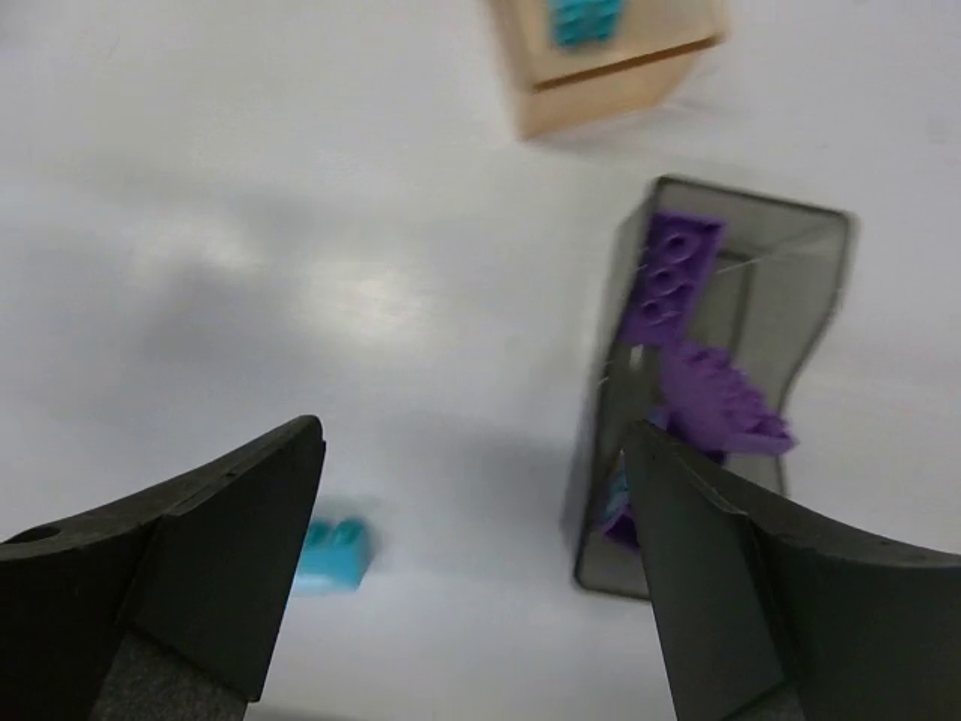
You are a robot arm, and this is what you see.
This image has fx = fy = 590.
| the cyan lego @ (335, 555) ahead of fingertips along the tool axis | 15 mm |
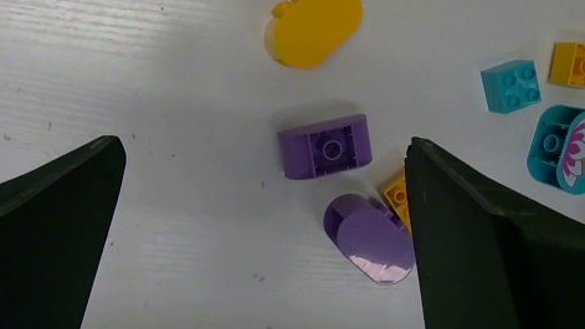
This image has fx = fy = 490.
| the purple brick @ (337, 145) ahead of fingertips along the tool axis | 100 mm |
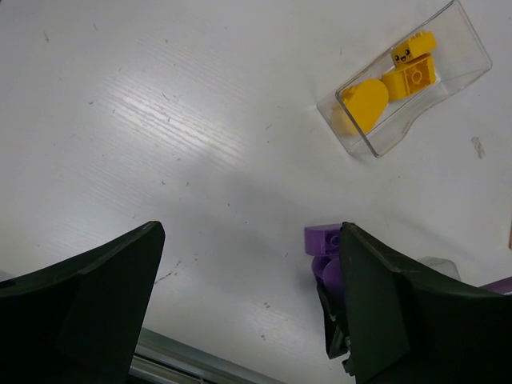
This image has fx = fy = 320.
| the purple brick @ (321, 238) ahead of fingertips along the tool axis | 109 mm |
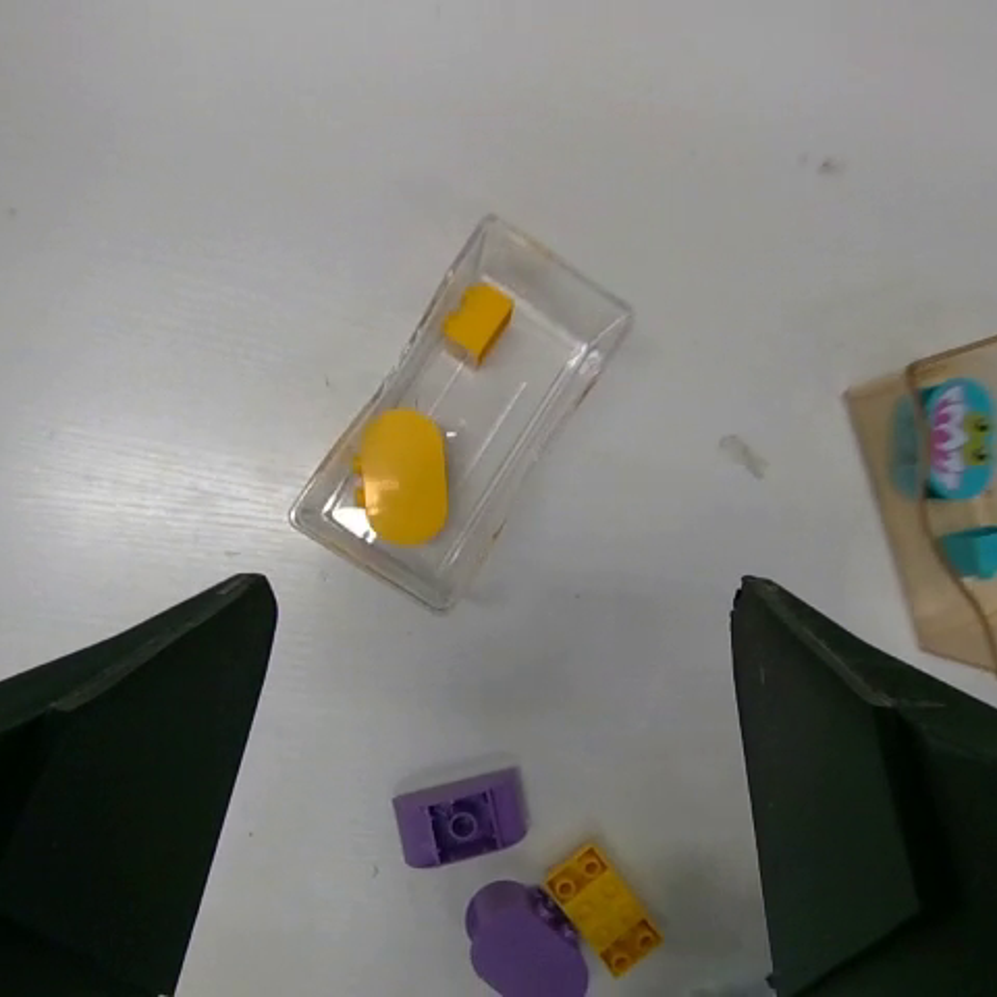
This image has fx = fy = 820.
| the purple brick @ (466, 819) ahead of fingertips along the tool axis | 51 mm |
